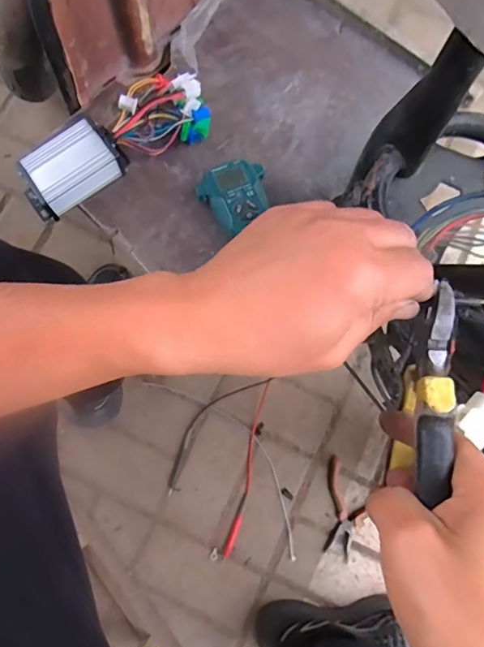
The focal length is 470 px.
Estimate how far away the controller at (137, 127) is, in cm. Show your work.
Edges: (27, 189), (201, 92)
Real size ≈ 24.0 cm
Apparent size = √((201 − 27)² + (189 − 92)²) = 199 px
Distance from the camera = focal length × real size / apparent size = 470 × 24.0 / 199 = 56.7 cm
